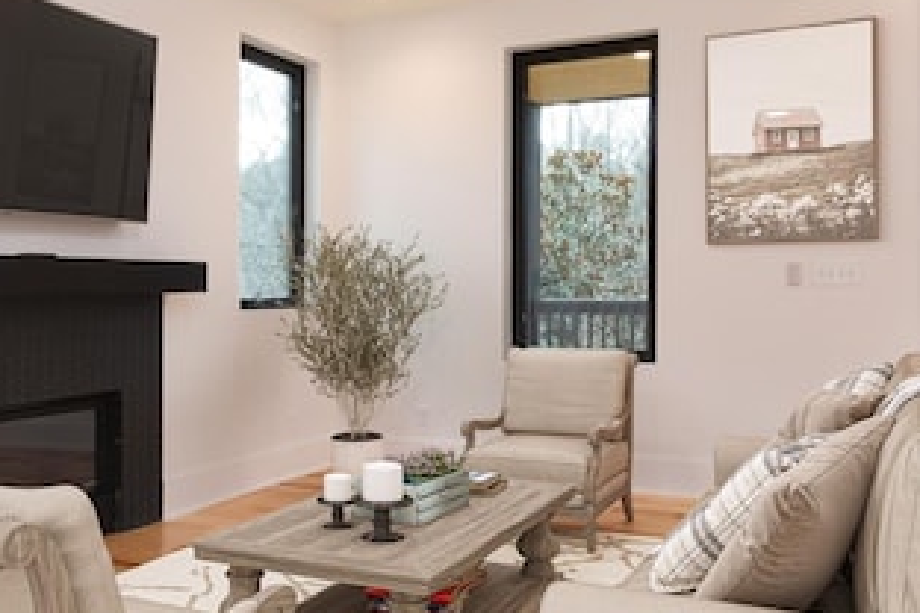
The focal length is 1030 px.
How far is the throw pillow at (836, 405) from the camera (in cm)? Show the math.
Edges: (779, 429), (894, 376)
True size ~ 33.2 cm
Size in pixels = sqrt((894 - 779)**2 + (429 - 376)**2) = 127 px
Depth = focal length * true size / size in pixels = 1030 * 33.2 / 127 = 269.3 cm
